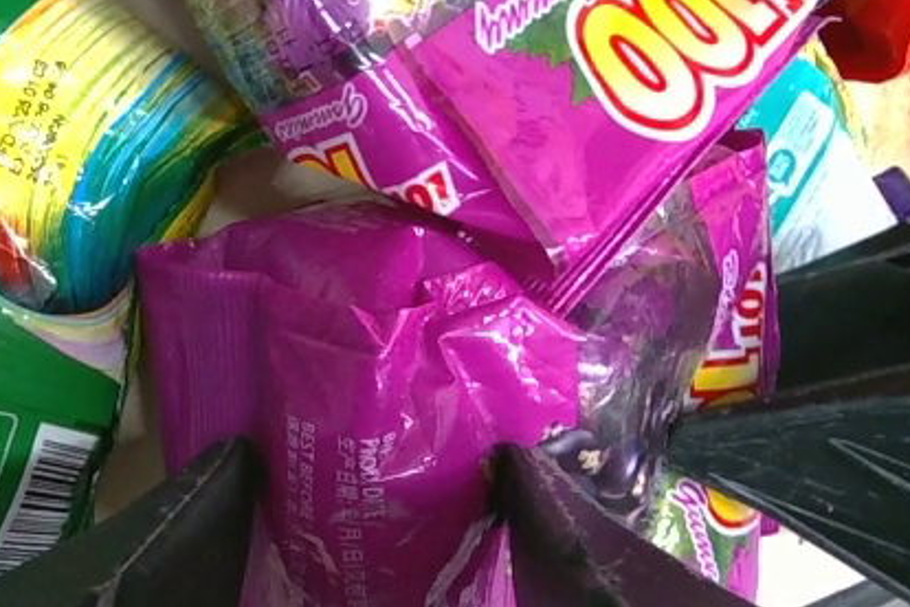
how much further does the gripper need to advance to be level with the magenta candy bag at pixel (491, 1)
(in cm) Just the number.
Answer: 5.2
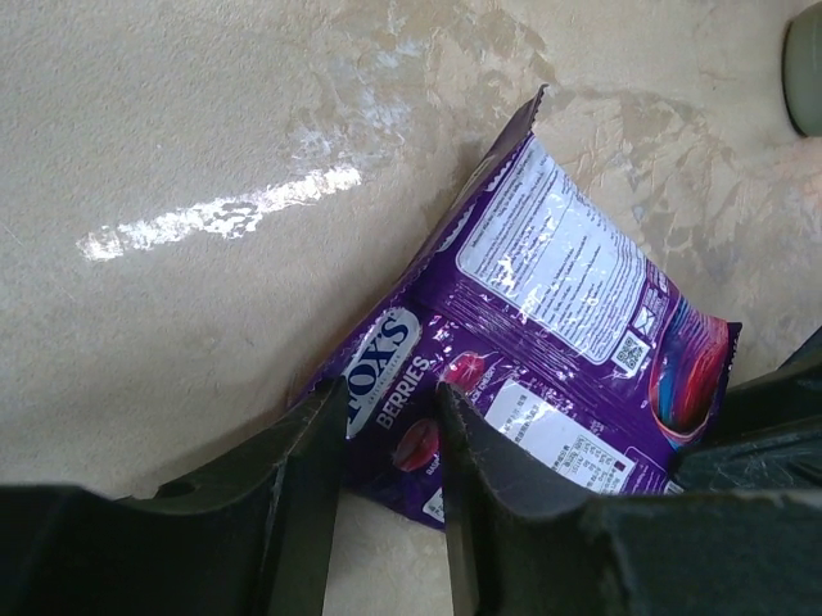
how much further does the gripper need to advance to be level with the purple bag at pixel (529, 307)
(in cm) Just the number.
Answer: 2.4
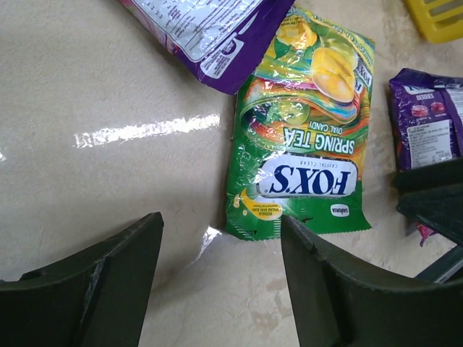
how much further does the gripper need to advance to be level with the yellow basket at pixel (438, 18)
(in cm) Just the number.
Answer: 22.2
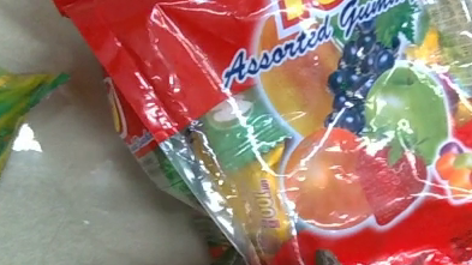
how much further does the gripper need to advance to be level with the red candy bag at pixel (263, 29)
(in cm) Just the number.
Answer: 4.3
